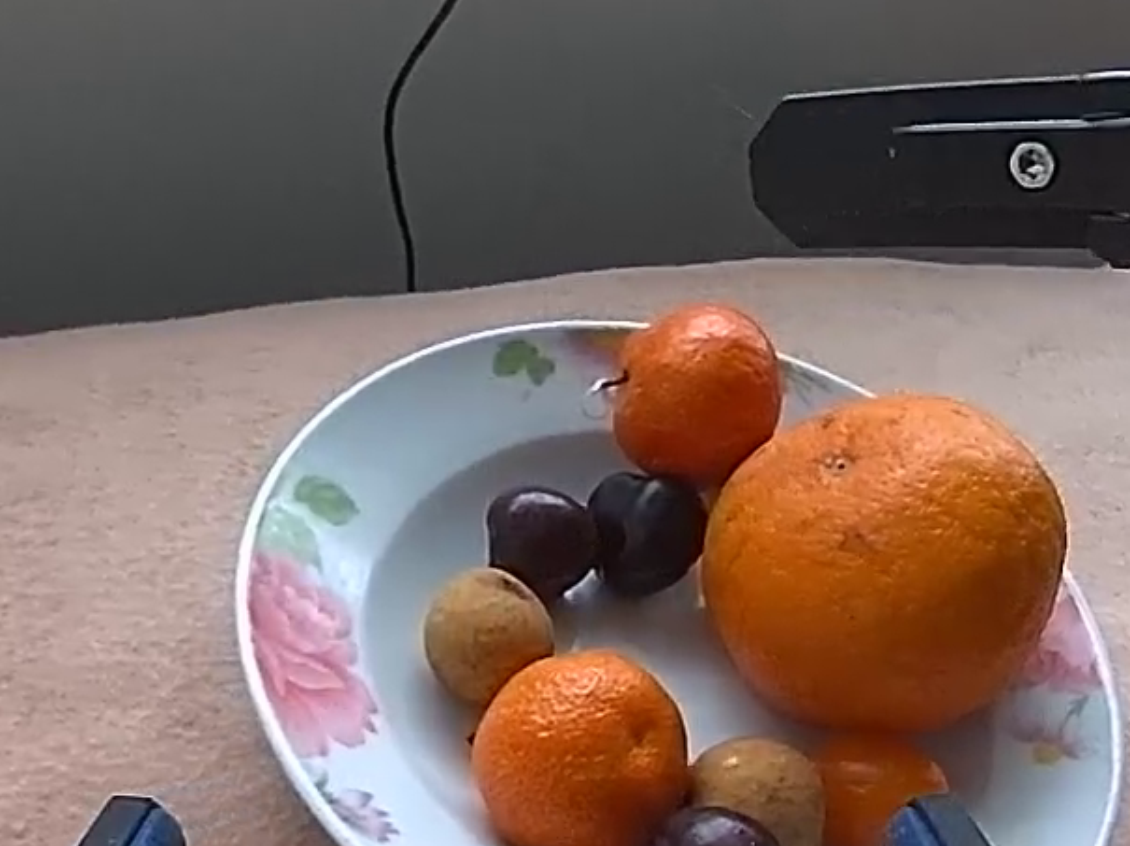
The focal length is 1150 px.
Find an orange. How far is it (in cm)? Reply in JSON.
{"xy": [884, 553], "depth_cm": 19.8}
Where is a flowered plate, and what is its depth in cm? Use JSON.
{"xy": [374, 493], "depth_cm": 24.1}
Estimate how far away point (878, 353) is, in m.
0.358
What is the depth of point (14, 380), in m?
0.278
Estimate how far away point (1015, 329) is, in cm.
38.8
